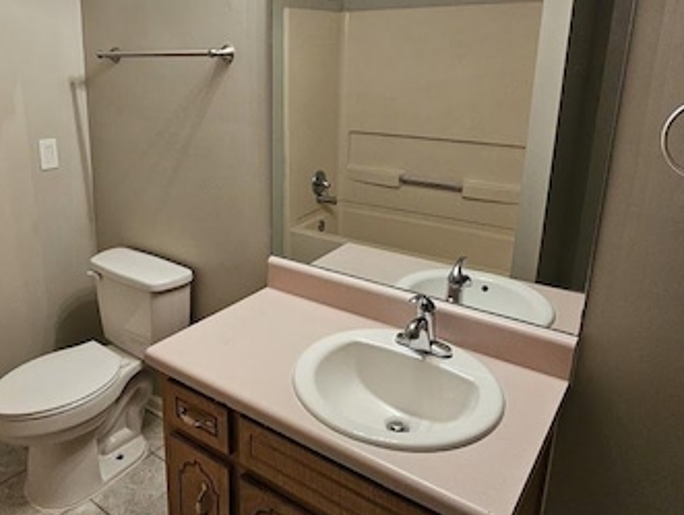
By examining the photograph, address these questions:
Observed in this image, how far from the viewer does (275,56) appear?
1.54 meters

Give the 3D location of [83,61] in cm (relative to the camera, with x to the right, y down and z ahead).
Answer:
(-103, -78, 198)

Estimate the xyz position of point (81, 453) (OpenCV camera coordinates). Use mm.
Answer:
(-899, 664, 1803)

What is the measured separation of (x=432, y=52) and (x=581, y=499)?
1.12 meters

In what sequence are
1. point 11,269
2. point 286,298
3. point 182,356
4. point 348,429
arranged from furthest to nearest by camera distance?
1. point 11,269
2. point 286,298
3. point 182,356
4. point 348,429

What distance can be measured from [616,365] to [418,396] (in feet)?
1.40

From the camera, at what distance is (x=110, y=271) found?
1901mm

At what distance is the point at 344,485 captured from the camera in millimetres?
1075

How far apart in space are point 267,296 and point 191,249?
1.53 feet

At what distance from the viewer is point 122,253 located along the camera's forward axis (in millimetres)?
2028

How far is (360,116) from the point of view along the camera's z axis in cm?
146

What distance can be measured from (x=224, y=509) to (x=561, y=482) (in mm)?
809

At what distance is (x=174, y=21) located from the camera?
169cm

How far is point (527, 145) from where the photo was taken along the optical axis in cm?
128

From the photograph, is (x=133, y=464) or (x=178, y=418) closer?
(x=178, y=418)

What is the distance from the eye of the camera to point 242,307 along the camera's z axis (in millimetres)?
1556

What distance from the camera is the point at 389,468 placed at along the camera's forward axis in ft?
3.23

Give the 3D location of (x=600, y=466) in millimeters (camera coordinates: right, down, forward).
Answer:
(571, 465, 1371)

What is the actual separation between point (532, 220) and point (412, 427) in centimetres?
55

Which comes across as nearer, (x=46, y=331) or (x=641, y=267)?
(x=641, y=267)

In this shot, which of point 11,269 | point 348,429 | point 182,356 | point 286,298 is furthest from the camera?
point 11,269

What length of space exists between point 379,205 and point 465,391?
1.72ft

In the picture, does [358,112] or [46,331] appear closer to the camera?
[358,112]
